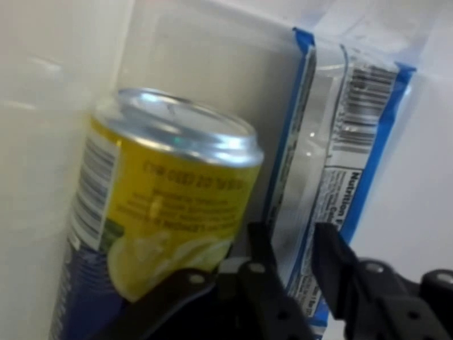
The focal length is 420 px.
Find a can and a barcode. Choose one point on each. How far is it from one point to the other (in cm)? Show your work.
Can: pixel (172, 156), depth ~ 11.7 cm
Barcode: pixel (101, 152), depth ~ 12.3 cm
Offset in the image plane ~ 2.1 cm
Depth offset = 12.3 - 11.7 = 0.6 cm
Distance = sqrt(offset in the image plane**2 + depth offset**2) = sqrt(2.1**2 + 0.6**2) = 2.2 cm
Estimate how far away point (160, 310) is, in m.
0.105
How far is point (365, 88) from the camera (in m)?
0.160
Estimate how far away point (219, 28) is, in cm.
16.1
